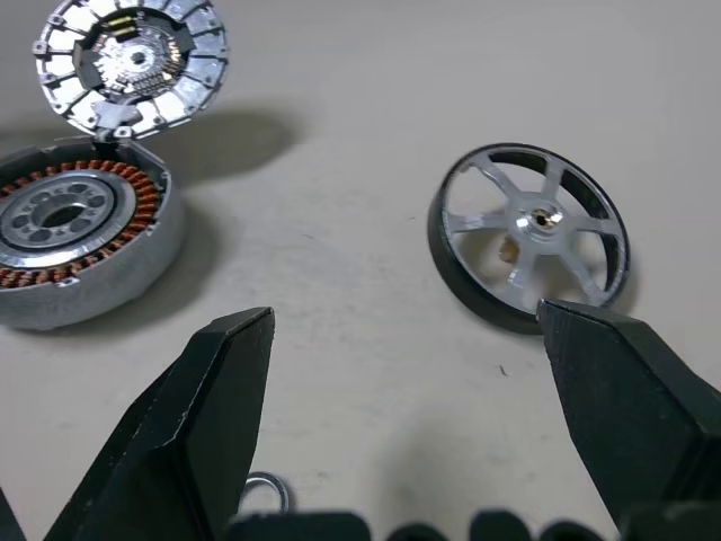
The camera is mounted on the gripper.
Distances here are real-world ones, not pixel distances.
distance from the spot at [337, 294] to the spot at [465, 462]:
80 mm.
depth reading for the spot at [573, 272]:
178 mm.
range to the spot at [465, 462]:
144 mm.
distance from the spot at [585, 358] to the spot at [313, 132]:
206 mm.
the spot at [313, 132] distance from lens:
252 mm.
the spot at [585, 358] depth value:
83 mm.
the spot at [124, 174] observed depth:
196 mm.
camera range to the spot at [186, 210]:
214 mm.
